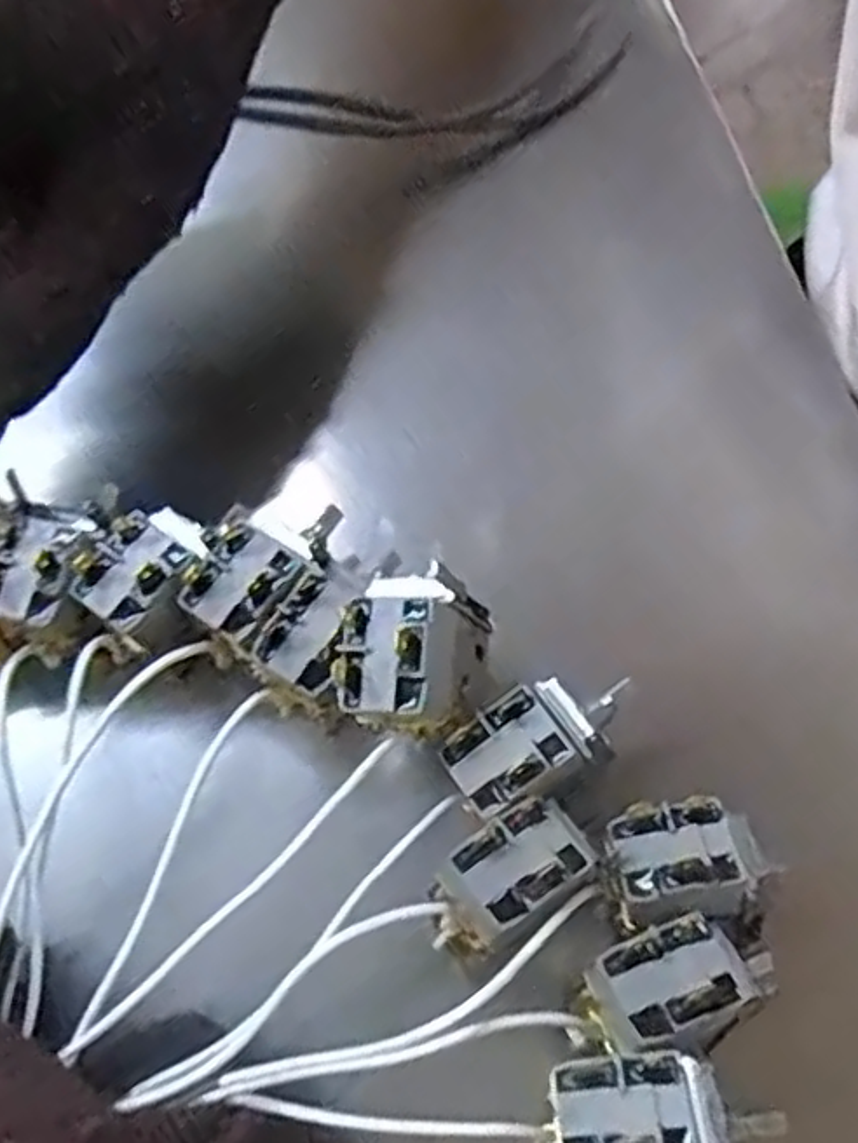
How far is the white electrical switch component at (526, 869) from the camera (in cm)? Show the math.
Edge pixels: (434, 945), (581, 829)
True size ≈ 4.6 cm
Size in pixels = √((581 - 434)² + (945 - 829)²) = 187 px
Focal length ≈ 1020 px
Depth = focal length · true size / size in pixels = 1020 · 4.6 / 187 = 25.1 cm
